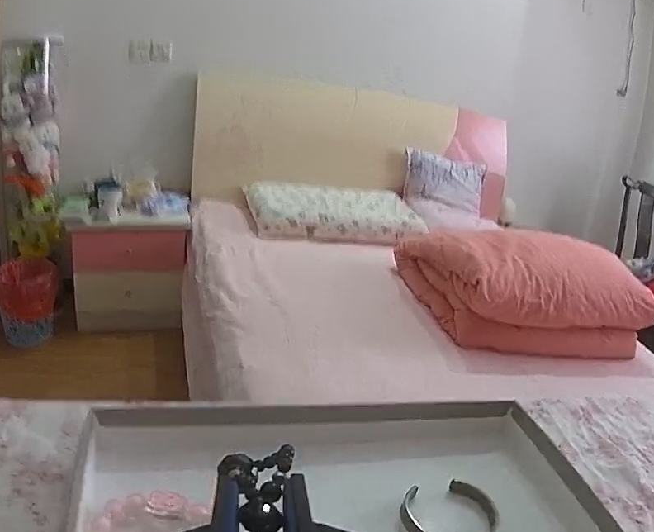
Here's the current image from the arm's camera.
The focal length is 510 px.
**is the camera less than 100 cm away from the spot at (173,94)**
no

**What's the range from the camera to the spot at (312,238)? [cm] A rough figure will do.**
180 cm

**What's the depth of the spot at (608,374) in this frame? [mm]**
1240 mm

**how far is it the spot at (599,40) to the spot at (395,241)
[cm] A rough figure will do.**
193 cm

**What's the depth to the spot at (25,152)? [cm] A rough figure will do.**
166 cm

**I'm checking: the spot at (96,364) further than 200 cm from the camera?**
no

